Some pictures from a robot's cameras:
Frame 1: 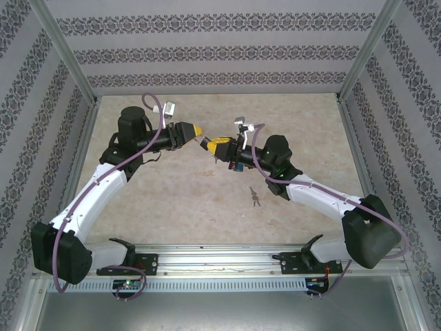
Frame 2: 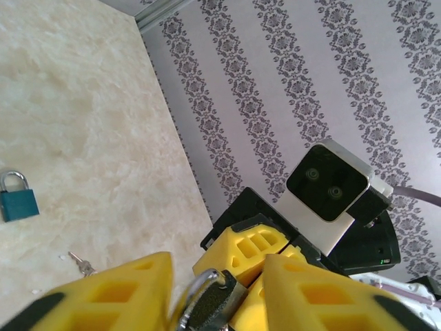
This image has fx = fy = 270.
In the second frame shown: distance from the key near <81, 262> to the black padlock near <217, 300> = 34.3 cm
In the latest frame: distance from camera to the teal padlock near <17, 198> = 32.7 cm
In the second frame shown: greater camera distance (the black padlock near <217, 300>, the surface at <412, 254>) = The surface at <412, 254>
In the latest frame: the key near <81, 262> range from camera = 38.8 cm
